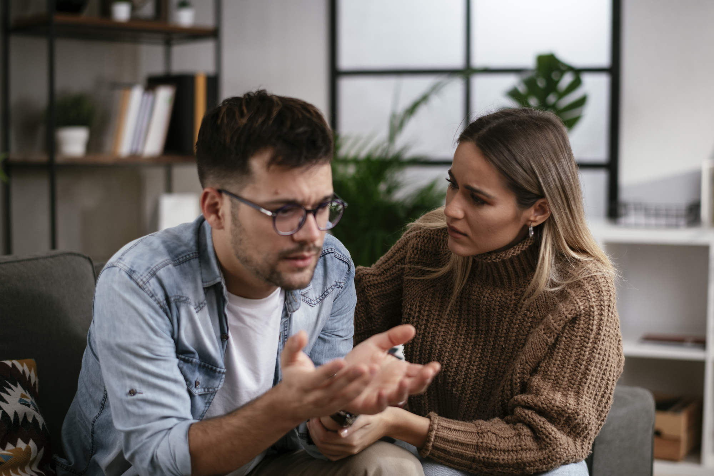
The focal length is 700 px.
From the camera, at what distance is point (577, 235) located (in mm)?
1513

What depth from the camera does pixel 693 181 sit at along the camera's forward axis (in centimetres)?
296

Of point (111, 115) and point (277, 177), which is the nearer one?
point (277, 177)

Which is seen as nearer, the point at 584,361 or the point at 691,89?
the point at 584,361

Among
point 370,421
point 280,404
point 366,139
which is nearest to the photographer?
point 280,404

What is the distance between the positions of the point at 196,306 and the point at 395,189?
1.60 m

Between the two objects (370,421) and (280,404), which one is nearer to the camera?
(280,404)

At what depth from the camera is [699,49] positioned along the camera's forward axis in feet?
9.59

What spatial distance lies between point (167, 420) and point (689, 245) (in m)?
2.53

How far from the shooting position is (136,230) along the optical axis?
10.7ft

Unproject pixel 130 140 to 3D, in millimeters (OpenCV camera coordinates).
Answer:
(-940, -407, 2902)

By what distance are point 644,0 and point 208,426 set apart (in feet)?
8.97

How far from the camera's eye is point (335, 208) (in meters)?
1.33

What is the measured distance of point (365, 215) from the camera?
2.61 m

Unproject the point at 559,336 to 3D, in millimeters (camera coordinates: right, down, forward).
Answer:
(408, 199, 1407)

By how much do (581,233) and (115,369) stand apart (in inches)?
38.9

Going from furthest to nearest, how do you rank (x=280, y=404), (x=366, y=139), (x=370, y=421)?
(x=366, y=139), (x=370, y=421), (x=280, y=404)

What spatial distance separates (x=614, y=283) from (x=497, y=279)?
0.26 metres

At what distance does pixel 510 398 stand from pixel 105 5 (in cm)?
236

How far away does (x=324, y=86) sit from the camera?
11.2 feet

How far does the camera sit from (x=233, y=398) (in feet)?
4.16

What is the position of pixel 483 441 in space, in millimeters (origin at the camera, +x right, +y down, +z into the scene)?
(246, 397, 1358)

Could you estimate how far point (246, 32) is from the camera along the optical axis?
3369 mm
